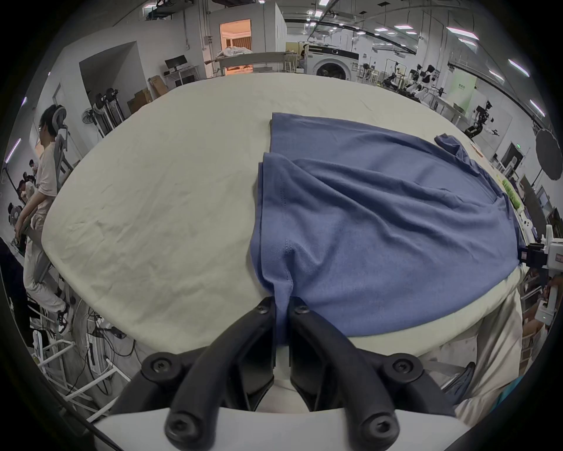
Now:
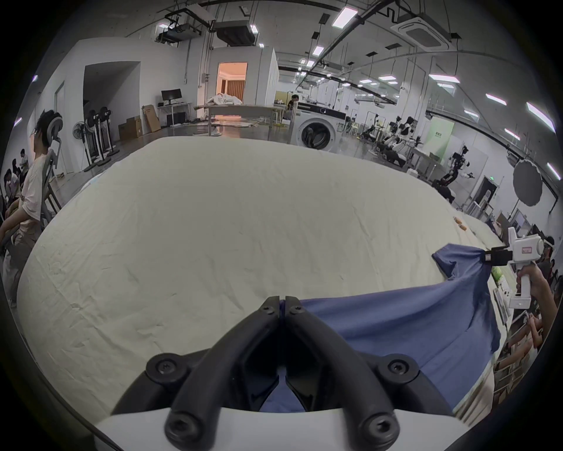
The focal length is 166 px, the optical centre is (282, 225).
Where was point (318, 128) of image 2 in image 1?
[333, 69]
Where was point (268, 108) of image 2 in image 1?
[279, 53]
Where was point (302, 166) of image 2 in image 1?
[314, 82]
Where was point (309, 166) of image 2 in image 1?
[321, 82]
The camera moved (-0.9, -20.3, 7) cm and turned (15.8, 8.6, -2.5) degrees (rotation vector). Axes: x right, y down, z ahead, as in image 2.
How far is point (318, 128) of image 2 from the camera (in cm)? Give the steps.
Match in image 1: (333, 69)
Lens distortion: too large to triangulate
Estimated depth ≈ 176.0 cm
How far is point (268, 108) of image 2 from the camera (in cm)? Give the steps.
Match in image 1: (279, 53)
Lens distortion: too large to triangulate
Estimated depth ≈ 150.1 cm
